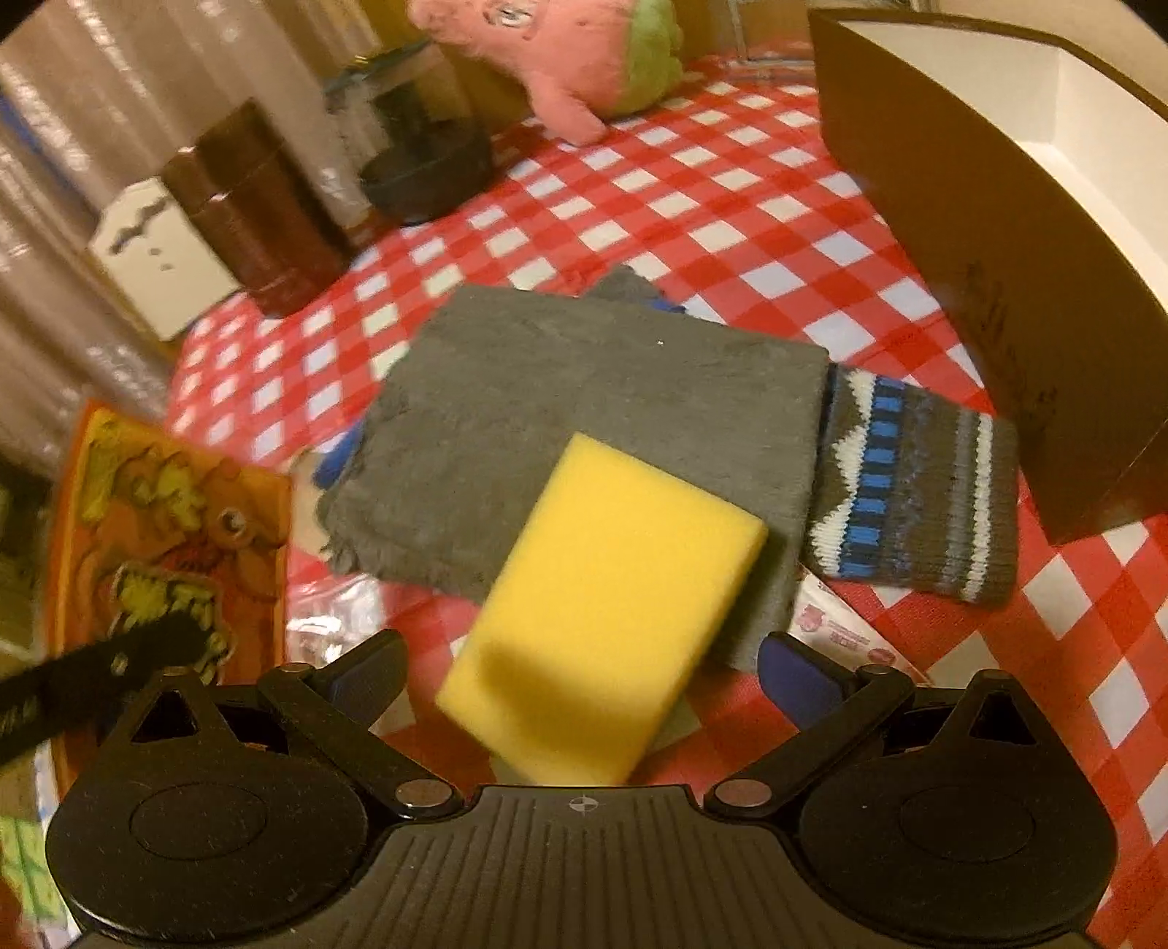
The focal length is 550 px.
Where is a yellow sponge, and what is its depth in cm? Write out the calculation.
Pixel: (606, 606)
Opposite edges: (498, 573), (693, 675)
Span in pixels = √((693 - 498)² + (675 - 573)²) = 220 px
Real span ≈ 6.9 cm
Distance = focal length · real span / span in pixels = 550 · 6.9 / 220 = 17.2 cm
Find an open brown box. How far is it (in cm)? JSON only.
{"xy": [971, 219], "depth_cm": 16.6}
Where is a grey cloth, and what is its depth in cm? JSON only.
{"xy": [584, 409], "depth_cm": 21.4}
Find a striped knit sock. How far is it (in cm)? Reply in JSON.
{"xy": [912, 482], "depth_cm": 17.5}
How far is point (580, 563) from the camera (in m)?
0.166
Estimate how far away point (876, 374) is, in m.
0.221
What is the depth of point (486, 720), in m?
0.169
